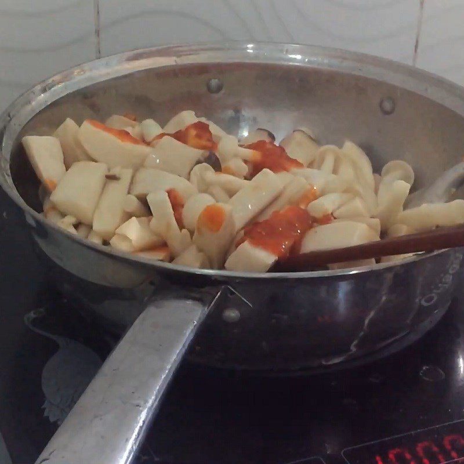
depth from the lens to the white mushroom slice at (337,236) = 55.4 cm
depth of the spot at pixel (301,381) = 54.4 cm
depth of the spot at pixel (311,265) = 53.4 cm
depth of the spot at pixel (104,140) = 64.8 cm
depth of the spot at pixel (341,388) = 54.0 cm
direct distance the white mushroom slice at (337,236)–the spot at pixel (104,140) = 19.9 cm
